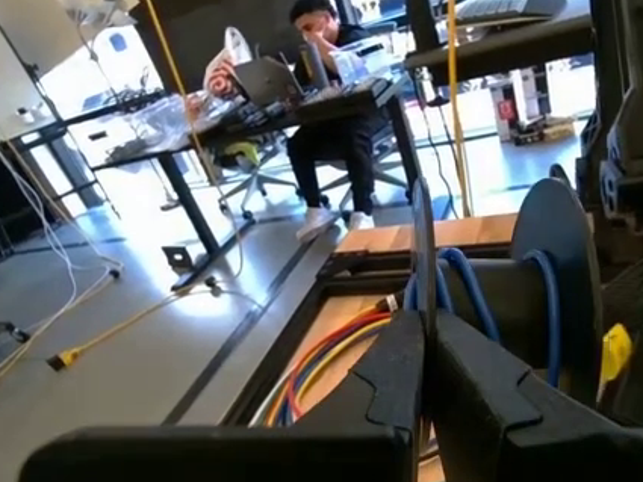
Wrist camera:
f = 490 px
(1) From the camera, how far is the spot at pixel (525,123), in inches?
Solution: The spot at pixel (525,123) sits about 125.4 inches away.
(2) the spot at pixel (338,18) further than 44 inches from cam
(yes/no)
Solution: Yes.
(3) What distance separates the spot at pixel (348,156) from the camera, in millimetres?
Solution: Around 2800 millimetres.
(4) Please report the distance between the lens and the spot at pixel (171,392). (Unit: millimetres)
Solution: 2093 millimetres, roughly.
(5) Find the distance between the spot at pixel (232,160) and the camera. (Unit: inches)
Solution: It's 142.0 inches away.
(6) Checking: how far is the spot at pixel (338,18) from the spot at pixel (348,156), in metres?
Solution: Around 0.757 metres, point to point.
